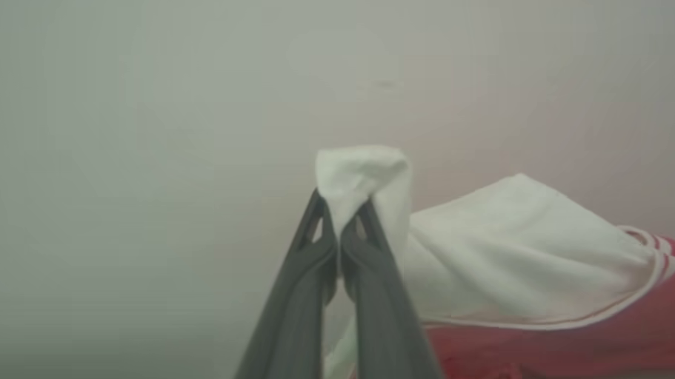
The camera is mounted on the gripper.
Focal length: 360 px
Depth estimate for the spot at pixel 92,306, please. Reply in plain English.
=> Estimated at 0.375 m.
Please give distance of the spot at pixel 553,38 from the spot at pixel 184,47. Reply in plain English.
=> Approximately 0.252 m.
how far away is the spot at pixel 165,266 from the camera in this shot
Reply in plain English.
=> I'd estimate 0.333 m.
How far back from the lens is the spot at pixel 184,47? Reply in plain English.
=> Roughly 0.239 m from the viewpoint.
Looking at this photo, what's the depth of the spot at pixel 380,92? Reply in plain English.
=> Somewhere near 0.253 m.
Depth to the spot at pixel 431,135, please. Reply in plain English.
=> Roughly 0.269 m from the viewpoint.
